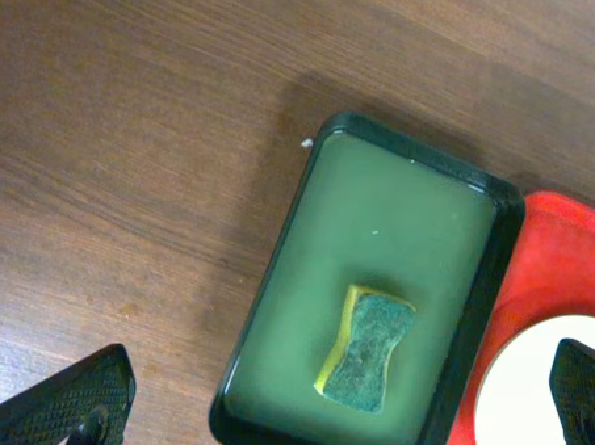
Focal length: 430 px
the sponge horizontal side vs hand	right
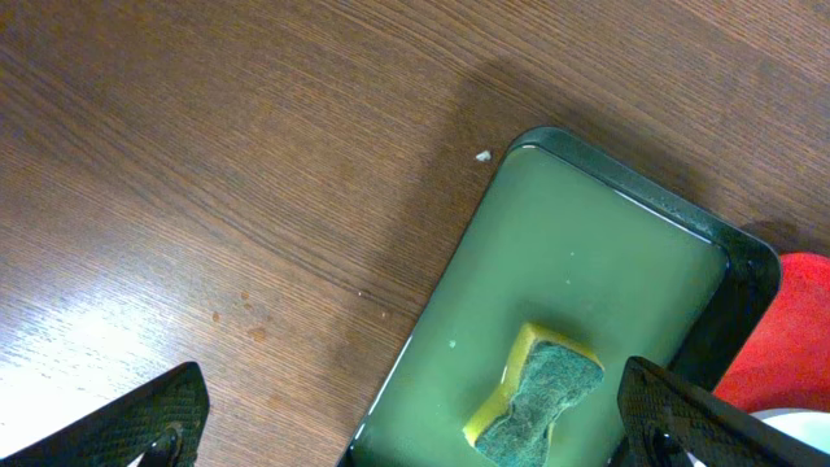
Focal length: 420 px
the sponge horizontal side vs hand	right
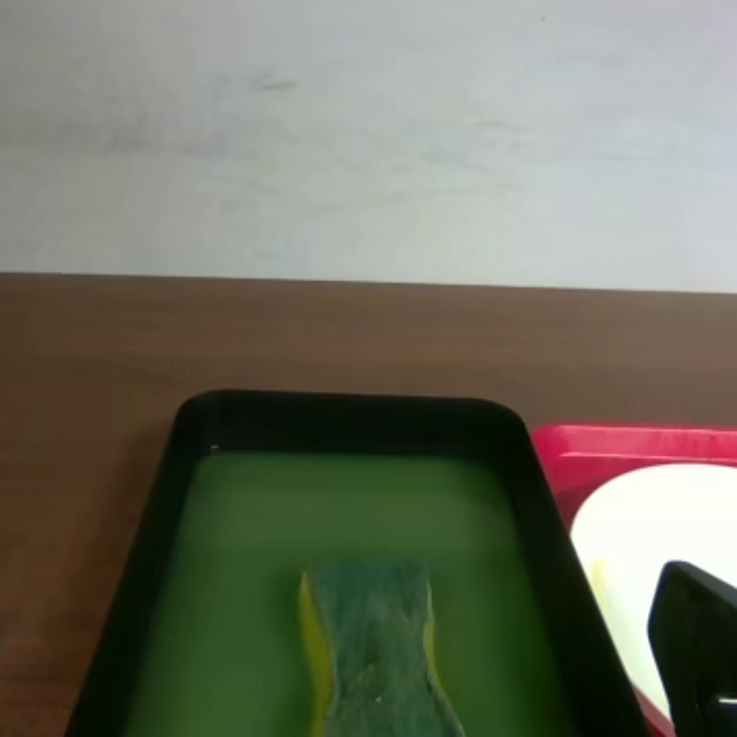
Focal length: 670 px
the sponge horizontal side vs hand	right
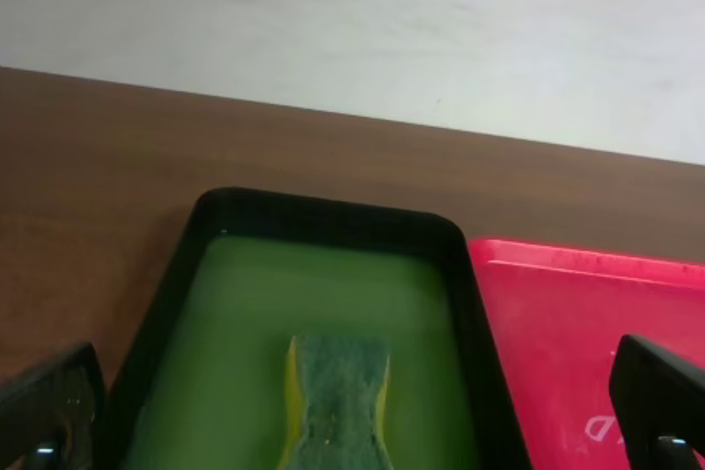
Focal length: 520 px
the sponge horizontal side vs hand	left
